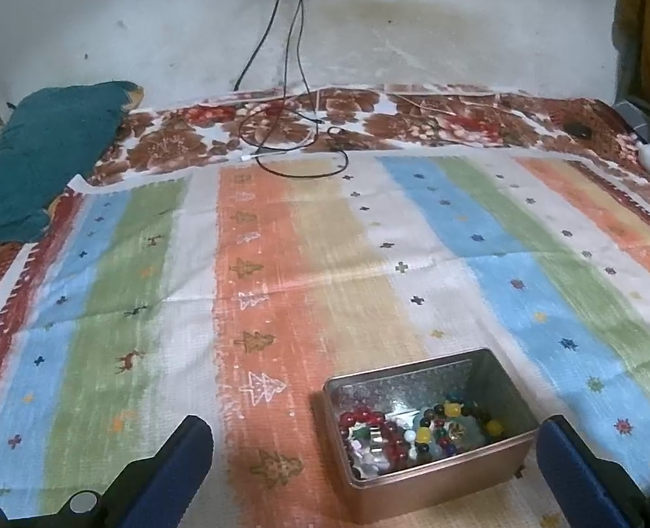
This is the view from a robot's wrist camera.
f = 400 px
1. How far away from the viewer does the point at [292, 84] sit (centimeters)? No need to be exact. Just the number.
107
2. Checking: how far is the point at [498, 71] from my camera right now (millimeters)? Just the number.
1097
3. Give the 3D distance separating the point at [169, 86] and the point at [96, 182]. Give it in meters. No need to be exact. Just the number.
0.41
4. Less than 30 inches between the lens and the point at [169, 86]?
no
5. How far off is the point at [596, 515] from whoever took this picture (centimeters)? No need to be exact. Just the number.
6
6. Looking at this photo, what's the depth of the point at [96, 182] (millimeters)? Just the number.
768
